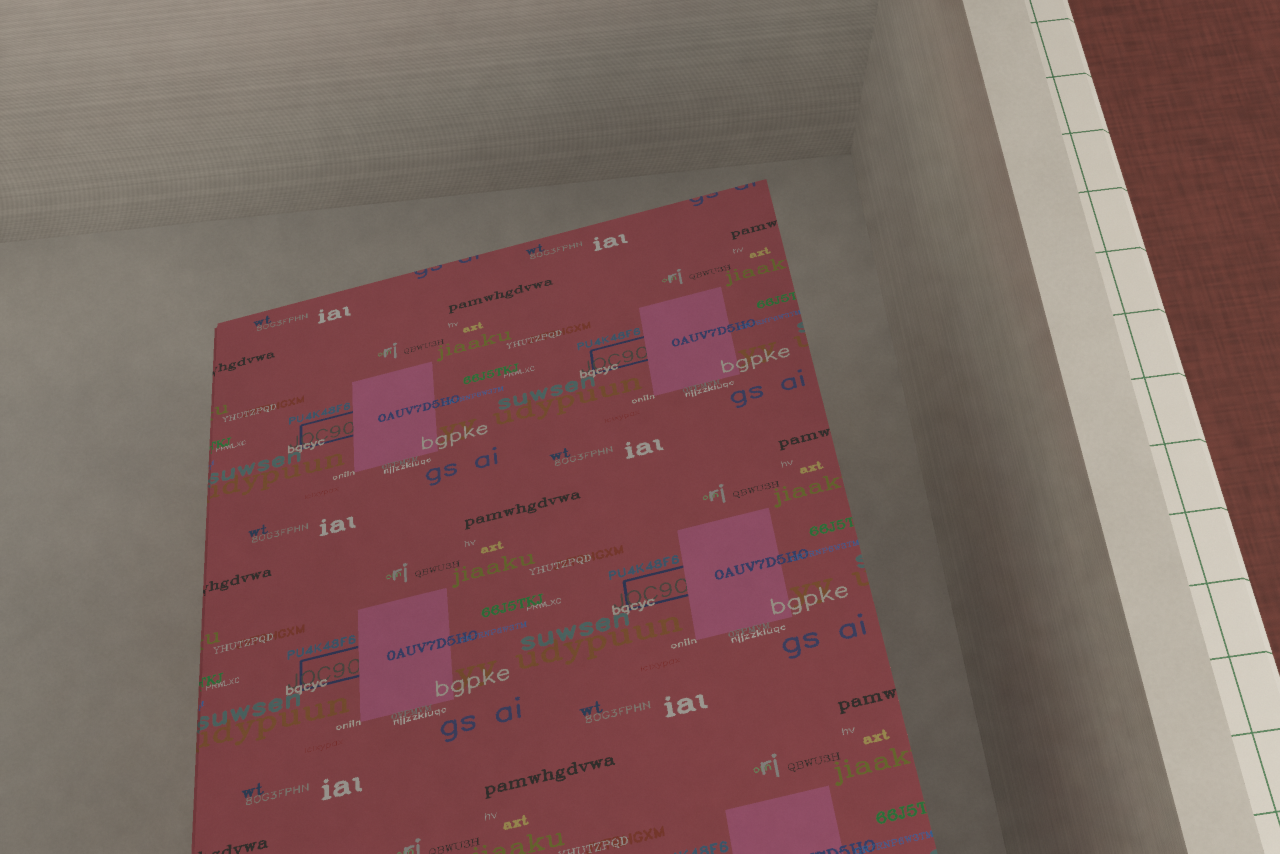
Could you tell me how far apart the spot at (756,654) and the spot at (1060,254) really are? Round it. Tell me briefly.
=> ~9 cm
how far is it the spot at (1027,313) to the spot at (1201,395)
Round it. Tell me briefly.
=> ~123 cm
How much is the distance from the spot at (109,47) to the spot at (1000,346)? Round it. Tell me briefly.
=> Straight line: 20 cm.
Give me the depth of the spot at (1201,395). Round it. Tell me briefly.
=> Looks like 155 cm.
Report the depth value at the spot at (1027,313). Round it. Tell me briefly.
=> It's roughly 37 cm from the lens.
